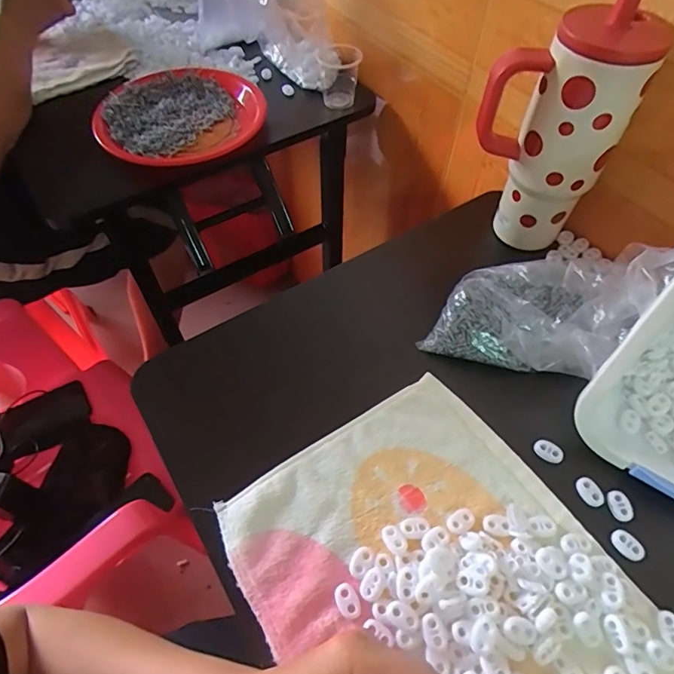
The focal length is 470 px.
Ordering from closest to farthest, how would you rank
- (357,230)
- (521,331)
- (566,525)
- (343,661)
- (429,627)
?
(343,661) < (429,627) < (566,525) < (521,331) < (357,230)

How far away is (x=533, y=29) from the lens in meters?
0.496

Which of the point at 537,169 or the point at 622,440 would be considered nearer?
the point at 622,440

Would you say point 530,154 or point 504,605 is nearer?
point 504,605

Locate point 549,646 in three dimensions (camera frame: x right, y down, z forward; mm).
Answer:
(139, 203, 314)

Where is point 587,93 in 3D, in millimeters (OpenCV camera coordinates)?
(204, -199, 389)

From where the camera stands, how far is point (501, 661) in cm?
30.6

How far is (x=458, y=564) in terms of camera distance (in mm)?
336

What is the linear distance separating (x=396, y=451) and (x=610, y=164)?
1.295 feet

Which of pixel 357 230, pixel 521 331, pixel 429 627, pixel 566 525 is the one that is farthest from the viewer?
pixel 357 230

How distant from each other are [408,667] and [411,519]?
111mm

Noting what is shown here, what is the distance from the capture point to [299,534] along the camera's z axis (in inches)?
14.07

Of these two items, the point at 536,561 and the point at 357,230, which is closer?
the point at 536,561

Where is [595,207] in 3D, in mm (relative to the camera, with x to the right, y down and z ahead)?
(300, -150, 553)

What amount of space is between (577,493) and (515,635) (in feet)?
0.409

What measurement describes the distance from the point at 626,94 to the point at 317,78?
478 millimetres

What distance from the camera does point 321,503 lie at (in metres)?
0.370

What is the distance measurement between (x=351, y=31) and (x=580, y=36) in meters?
0.517

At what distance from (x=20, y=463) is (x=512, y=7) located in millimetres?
1047

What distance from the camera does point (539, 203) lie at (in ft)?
1.606

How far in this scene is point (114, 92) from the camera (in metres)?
0.700

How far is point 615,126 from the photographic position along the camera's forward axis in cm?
41.0

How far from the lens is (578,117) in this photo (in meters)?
0.404
